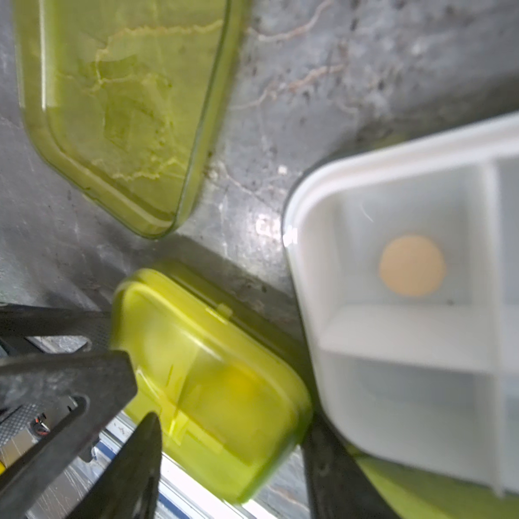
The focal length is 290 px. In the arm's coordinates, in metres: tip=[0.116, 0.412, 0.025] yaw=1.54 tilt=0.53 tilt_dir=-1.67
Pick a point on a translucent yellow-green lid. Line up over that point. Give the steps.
Translucent yellow-green lid: pixel (229, 401)
Going straight down, the gripper lands at: (237, 426)
Gap right in the picture: about 0.000 m
Gap up in the picture: about 0.014 m
Picture right, in the arm's axes = (cos(yaw), sin(yaw)) = (cos(1.54), sin(1.54)) = (0.031, 1.000)
Picture up, in the arm's axes = (-sin(yaw), cos(yaw)) = (-1.000, 0.031)
Move = gap right * picture right + gap up * picture up = 0.000 * (0.031, 1.000) + 0.014 * (-1.000, 0.031) = (-0.014, 0.000) m
Target = tip + move = (0.116, 0.412) + (-0.014, 0.000) = (0.102, 0.412) m
Length of the move = sqrt((-0.014)^2 + 0.000^2) = 0.014 m
Lined up already (within 0.02 m)? 0.014 < 0.02, so yes
